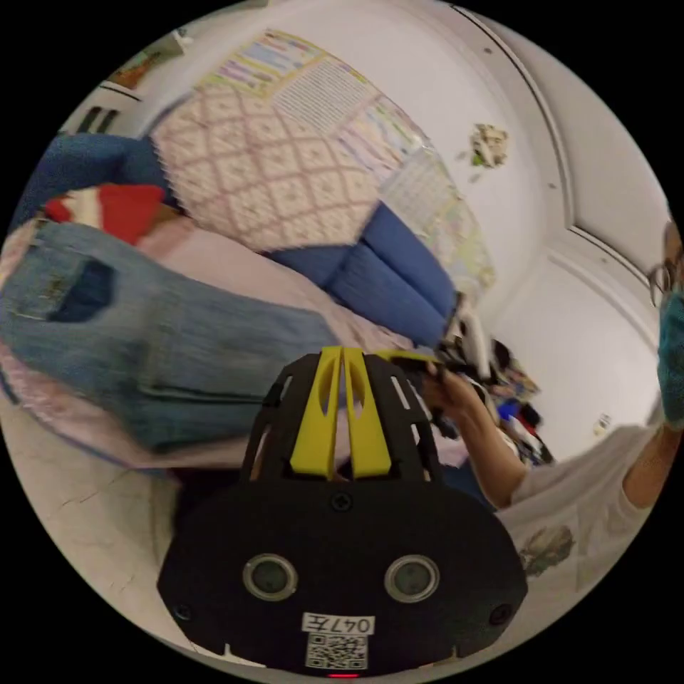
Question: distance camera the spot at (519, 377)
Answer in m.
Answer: 1.681

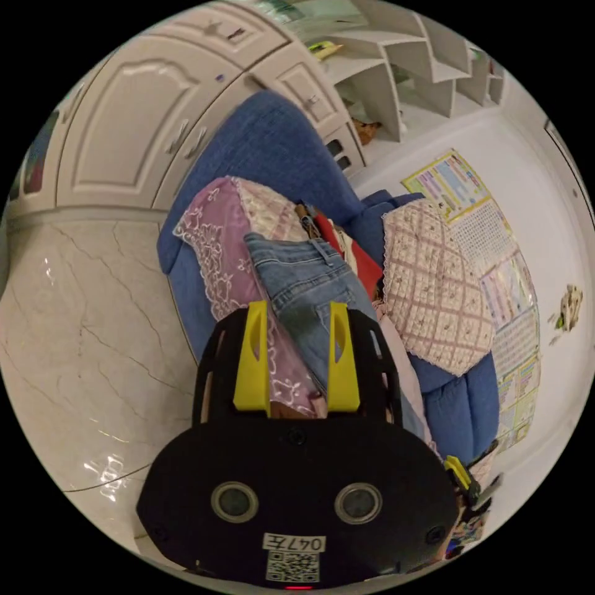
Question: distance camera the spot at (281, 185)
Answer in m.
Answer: 0.381

